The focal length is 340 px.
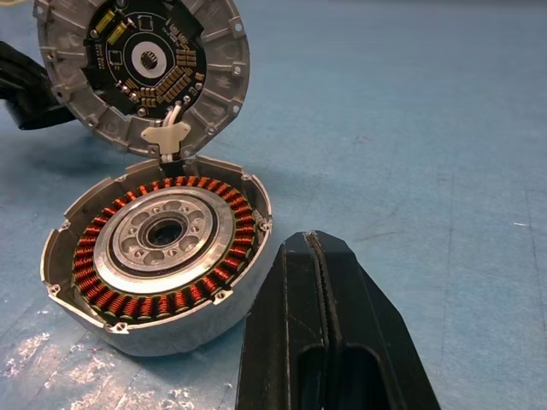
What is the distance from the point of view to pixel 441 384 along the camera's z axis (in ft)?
0.408

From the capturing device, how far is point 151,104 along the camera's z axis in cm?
16.7

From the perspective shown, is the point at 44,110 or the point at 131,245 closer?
the point at 131,245

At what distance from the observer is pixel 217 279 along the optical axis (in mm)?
130

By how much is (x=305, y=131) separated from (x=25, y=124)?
18.4 cm

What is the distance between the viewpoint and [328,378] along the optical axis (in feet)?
0.208

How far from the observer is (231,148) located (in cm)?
23.5

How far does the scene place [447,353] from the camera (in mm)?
132

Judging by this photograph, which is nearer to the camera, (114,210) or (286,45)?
(114,210)

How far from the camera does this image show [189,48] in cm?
15.7

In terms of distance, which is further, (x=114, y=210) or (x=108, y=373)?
(x=114, y=210)

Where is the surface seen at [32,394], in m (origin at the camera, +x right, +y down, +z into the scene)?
(-0.093, 0.075, 0.132)

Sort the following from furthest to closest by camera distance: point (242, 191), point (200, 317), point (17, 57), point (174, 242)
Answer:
point (17, 57), point (242, 191), point (174, 242), point (200, 317)

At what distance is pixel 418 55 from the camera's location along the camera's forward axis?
0.316 meters

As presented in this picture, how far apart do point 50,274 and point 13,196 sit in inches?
4.71

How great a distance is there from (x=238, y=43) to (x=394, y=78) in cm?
18.6

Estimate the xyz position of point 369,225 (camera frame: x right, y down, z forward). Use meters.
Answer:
(0.053, 0.011, 0.179)

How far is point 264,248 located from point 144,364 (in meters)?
0.070

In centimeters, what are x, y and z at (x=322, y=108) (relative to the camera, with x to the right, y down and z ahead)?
(4.2, -7.4, 26.1)

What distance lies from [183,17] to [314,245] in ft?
0.409

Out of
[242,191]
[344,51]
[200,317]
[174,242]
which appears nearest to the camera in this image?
[200,317]

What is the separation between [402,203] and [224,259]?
108 mm

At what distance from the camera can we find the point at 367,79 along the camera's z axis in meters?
0.290
